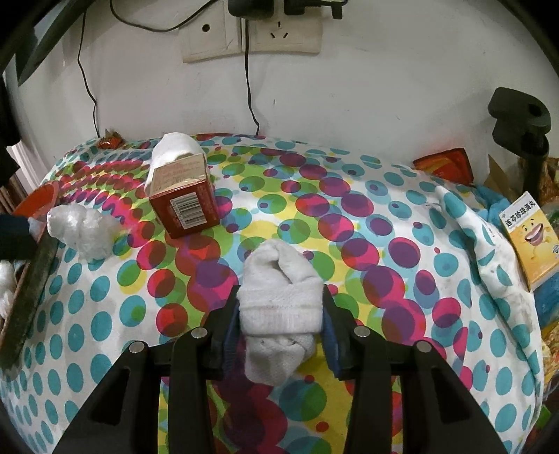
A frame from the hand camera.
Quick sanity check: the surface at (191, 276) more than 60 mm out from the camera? yes
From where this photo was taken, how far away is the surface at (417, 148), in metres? 0.203 m
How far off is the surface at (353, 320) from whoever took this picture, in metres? 0.086 m
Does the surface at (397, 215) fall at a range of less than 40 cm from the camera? yes
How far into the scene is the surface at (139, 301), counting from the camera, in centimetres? 12.2 cm
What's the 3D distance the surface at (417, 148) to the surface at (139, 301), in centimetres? 31.5 cm
